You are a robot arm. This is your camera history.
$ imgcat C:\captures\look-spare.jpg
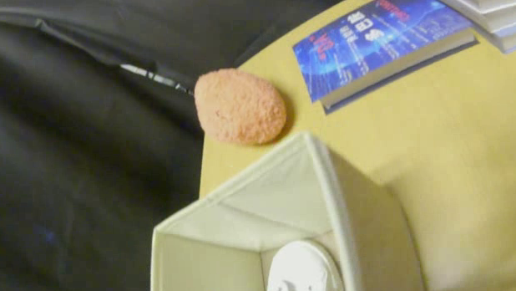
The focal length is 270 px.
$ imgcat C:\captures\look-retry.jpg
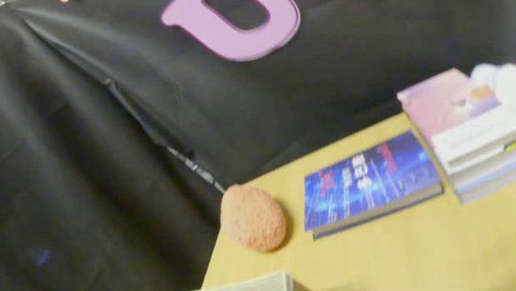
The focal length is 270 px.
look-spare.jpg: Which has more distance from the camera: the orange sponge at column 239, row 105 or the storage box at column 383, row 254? It's the orange sponge.
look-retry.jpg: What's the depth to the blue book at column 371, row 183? Roughly 0.49 m from the viewpoint.
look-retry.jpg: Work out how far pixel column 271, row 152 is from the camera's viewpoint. 0.93 m.
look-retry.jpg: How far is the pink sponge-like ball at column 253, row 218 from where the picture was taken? I'd say 0.54 m.
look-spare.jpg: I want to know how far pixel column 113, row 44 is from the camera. Approximately 0.68 m.
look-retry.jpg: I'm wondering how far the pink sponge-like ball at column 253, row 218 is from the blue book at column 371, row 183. About 0.25 m apart.
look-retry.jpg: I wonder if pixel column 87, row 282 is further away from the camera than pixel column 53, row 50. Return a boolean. false
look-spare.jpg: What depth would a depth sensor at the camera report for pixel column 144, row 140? 0.68 m.
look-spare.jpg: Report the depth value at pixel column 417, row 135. Pixel column 417, row 135 sits about 0.29 m away.
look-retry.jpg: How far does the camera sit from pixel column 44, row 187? 0.54 m, roughly.
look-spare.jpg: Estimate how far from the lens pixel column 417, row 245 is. It's roughly 0.23 m from the lens.
